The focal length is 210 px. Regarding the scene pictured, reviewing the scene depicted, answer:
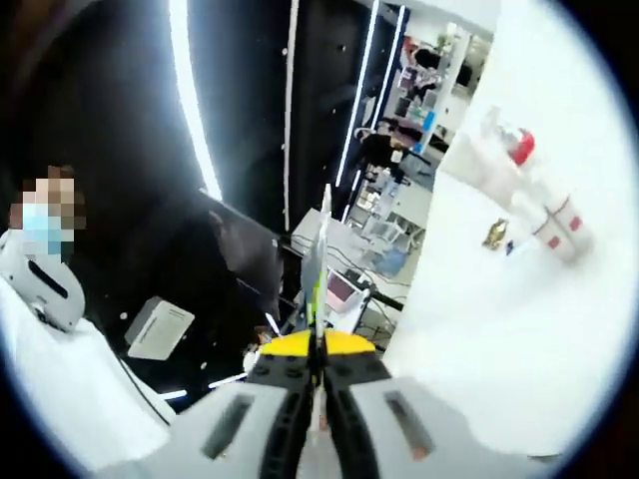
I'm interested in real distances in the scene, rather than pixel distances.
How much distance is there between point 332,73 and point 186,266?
384.2cm

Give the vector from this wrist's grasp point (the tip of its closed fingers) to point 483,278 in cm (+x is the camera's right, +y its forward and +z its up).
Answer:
(27.4, 14.4, -1.5)

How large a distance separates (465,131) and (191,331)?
425.8 cm

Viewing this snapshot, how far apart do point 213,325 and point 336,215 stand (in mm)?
3919

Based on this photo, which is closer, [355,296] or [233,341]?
[355,296]

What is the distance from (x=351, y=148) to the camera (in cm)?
465.8

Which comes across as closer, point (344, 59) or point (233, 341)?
point (344, 59)

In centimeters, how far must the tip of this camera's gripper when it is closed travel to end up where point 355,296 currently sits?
59.1

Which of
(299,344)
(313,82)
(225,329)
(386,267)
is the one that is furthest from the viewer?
(225,329)

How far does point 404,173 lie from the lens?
227.2 cm

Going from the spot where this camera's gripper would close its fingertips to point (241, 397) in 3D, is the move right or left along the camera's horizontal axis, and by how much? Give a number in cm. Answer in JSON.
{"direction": "left", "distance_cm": 3.7}

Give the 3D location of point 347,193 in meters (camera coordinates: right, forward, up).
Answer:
(0.756, 5.136, 1.133)

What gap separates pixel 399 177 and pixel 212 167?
224.3cm

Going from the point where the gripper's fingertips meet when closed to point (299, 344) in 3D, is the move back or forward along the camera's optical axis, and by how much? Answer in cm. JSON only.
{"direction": "back", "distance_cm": 3.3}

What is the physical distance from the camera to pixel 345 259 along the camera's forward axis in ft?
14.87

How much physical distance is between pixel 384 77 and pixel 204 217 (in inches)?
206.57

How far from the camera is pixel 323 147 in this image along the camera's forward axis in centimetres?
406.0

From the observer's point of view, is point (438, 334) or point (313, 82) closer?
point (438, 334)

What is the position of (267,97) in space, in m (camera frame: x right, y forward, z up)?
(-0.644, 2.170, 1.793)

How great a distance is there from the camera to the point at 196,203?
208.0 centimetres

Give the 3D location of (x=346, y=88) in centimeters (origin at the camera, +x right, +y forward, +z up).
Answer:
(58.5, 339.0, 301.0)

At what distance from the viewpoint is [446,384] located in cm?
21.1

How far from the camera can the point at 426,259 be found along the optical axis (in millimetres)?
618

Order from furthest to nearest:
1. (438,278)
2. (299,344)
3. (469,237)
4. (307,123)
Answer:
(307,123) > (438,278) > (469,237) > (299,344)

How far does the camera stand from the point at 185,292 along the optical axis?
2531 millimetres

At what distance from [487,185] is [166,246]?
8.620ft

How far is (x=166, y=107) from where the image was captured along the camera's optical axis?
45.97 inches
